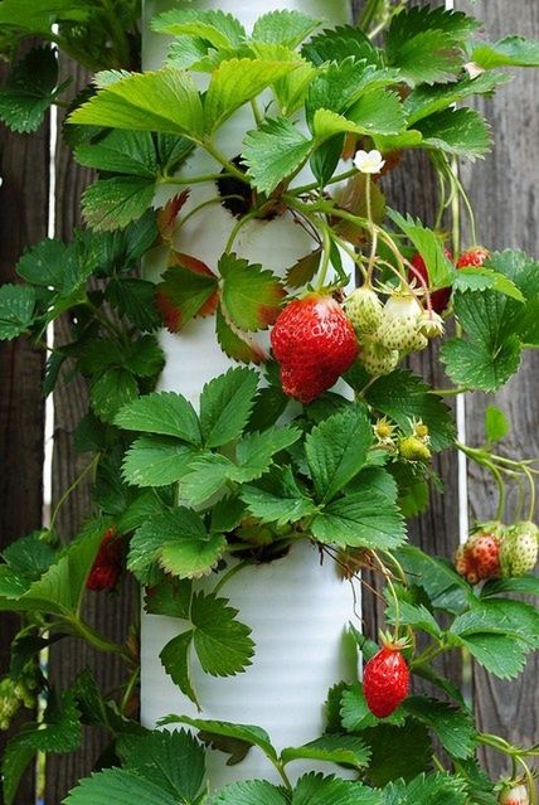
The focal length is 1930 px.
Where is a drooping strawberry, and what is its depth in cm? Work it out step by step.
Location: (312, 345)
Edges: (305, 403), (320, 294)
Apparent span = √((320 - 305)² + (403 - 294)²) = 110 px
Physical span ≈ 4.3 cm
Depth = focal length × physical span / apparent span = 1930 × 4.3 / 110 = 75.4 cm
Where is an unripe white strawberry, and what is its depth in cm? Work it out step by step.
Location: (402, 324)
Edges: (401, 292), (402, 350)
Apparent span = √((402 - 401)² + (350 - 292)²) = 58 px
Physical span ≈ 2.2 cm
Depth = focal length × physical span / apparent span = 1930 × 2.2 / 58 = 73.2 cm
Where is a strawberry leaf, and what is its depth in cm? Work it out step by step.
Location: (146, 105)
Edges: (71, 114), (200, 102)
Apparent span = √((200 - 71)² + (114 - 102)²) = 130 px
Physical span ≈ 5.0 cm
Depth = focal length × physical span / apparent span = 1930 × 5.0 / 130 = 74.2 cm
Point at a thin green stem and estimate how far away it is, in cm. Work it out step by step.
Location: (72, 489)
Edges: (49, 528), (98, 452)
Apparent span = √((98 - 49)² + (528 - 452)²) = 90 px
Physical span ≈ 4.2 cm
Depth = focal length × physical span / apparent span = 1930 × 4.2 / 90 = 90.1 cm
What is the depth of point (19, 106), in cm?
87.7
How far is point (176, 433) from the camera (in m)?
0.775
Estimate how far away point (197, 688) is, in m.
0.794
